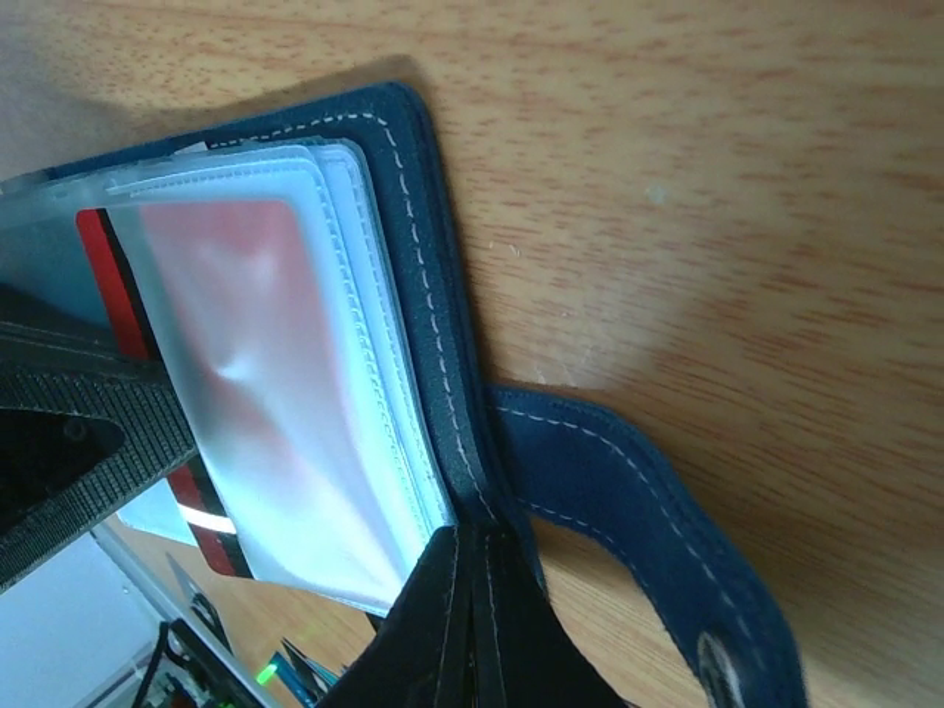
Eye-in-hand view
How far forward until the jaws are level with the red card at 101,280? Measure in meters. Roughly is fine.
Around 0.04 m.
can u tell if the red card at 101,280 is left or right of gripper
Left.
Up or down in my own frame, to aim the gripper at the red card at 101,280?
Up.
